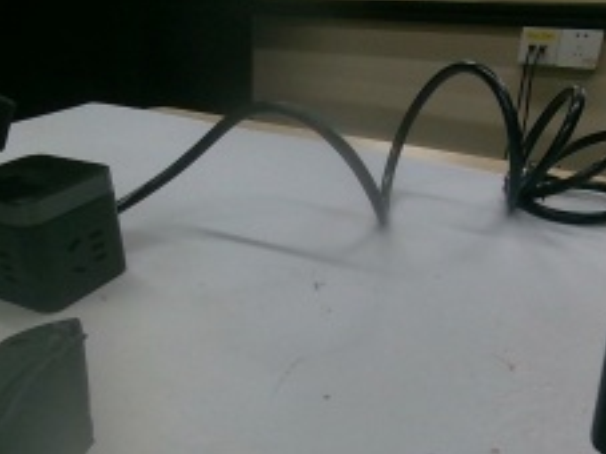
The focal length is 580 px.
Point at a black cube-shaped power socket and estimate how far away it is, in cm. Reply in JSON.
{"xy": [36, 204], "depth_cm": 25.0}
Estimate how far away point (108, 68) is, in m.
1.241
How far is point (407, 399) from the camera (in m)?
0.218
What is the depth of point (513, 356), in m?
0.238
